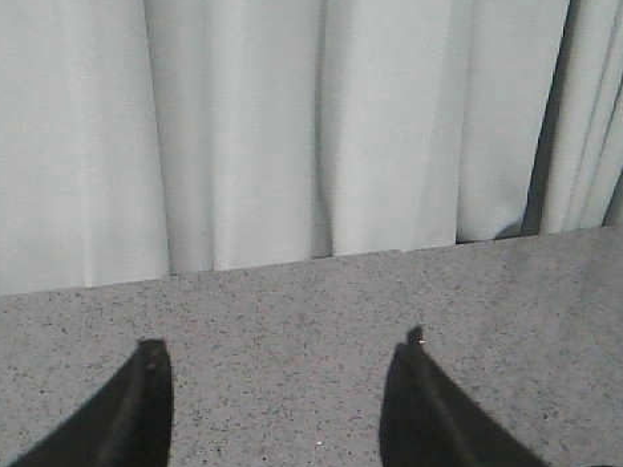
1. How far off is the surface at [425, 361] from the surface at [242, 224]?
The distance from the surface at [242, 224] to the surface at [425, 361] is 464 mm.
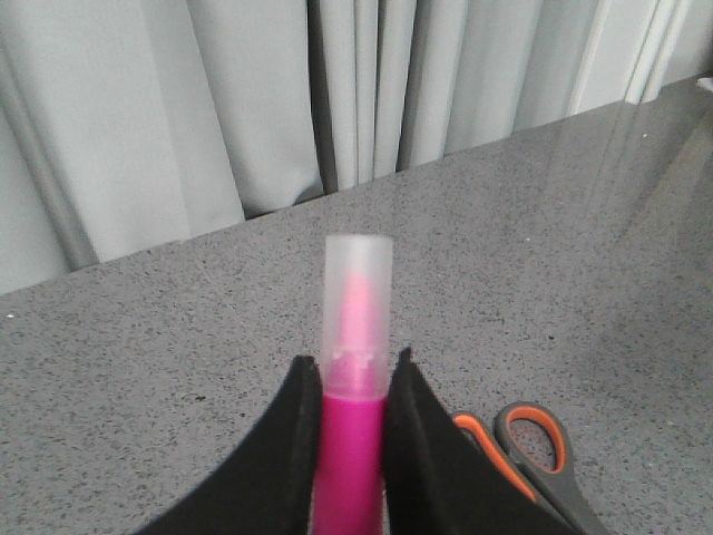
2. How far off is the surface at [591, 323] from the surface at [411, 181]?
The distance from the surface at [411, 181] to the surface at [591, 323] is 239 mm.
